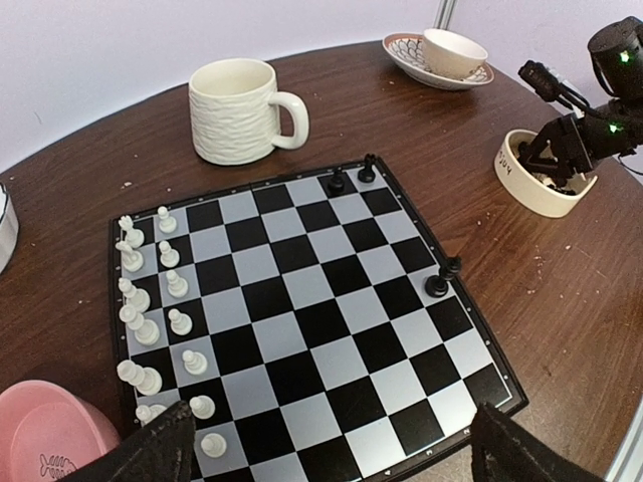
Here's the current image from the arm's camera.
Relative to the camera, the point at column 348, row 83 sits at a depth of 475mm.
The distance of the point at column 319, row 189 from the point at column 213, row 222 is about 103mm.
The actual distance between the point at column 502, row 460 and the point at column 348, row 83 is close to 511mm.
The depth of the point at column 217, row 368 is 212mm.
